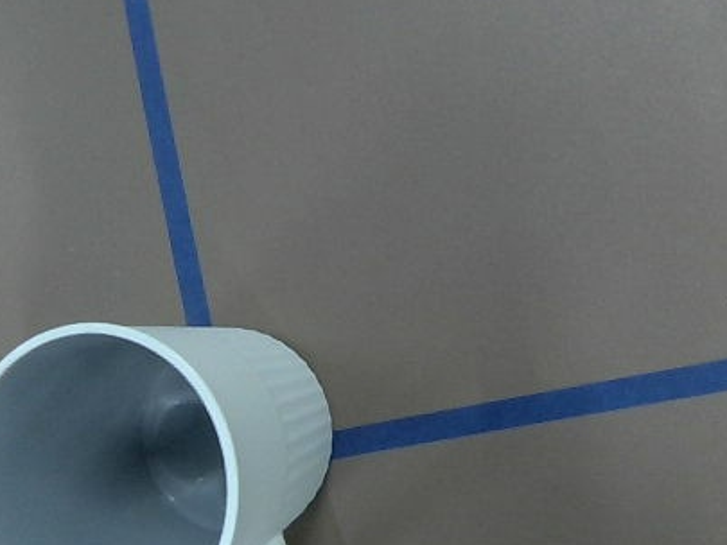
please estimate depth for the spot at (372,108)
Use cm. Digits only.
29.7
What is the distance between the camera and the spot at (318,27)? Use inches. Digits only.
11.9
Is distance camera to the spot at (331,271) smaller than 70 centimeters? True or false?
True
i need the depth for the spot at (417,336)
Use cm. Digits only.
29.0
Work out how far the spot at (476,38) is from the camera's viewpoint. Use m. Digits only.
0.289
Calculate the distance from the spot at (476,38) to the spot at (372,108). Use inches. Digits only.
1.7
